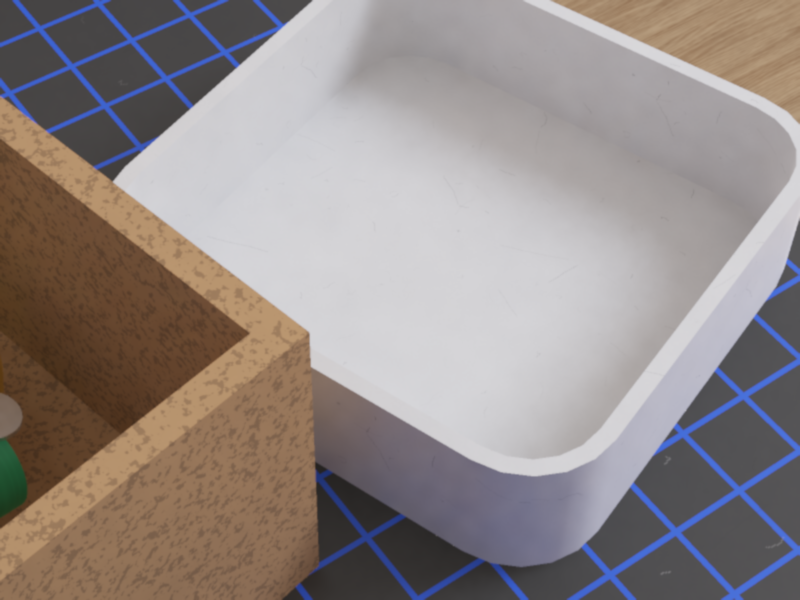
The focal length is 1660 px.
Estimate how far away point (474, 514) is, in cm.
51.6
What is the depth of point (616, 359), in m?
0.582
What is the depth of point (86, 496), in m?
0.405
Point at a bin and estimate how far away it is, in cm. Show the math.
Position in the image: (487, 247)
Opposite edges: (243, 62), (697, 393)
Size in pixels = √((697 − 243)² + (393 − 62)²) = 562 px
Real size ≈ 20.0 cm
Distance = focal length × real size / size in pixels = 1660 × 20.0 / 562 = 59.1 cm
